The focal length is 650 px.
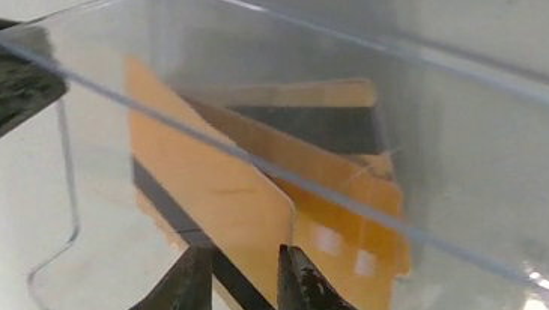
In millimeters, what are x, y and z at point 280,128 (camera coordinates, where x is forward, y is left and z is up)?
(167, -1, 7)

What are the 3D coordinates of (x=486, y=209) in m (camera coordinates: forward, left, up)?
(0.168, -0.054, -0.014)

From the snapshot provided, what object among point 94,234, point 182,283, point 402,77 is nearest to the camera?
point 182,283

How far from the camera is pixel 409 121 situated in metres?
0.170

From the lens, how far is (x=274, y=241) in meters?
0.163

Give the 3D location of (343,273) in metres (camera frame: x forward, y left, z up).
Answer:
(0.172, -0.018, -0.032)

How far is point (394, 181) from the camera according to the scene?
0.178 metres

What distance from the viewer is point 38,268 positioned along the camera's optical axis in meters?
0.337

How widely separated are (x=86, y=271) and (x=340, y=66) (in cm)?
18.8

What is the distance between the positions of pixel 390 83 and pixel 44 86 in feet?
0.288

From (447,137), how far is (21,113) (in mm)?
108

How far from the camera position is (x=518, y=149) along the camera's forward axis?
0.512 feet

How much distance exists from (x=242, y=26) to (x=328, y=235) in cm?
6.6

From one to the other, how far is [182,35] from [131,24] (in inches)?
0.78

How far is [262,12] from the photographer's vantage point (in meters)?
0.181

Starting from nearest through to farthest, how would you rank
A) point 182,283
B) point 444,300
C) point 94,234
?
point 182,283, point 444,300, point 94,234

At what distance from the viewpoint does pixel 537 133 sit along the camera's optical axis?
5.97 inches

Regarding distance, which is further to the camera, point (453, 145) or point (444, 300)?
point (444, 300)

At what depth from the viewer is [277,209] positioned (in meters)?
0.161

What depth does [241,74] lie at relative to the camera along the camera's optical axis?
0.195 meters

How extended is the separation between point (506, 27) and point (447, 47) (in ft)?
0.047

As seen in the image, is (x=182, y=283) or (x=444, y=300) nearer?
(x=182, y=283)

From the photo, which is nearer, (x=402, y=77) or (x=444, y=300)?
(x=402, y=77)
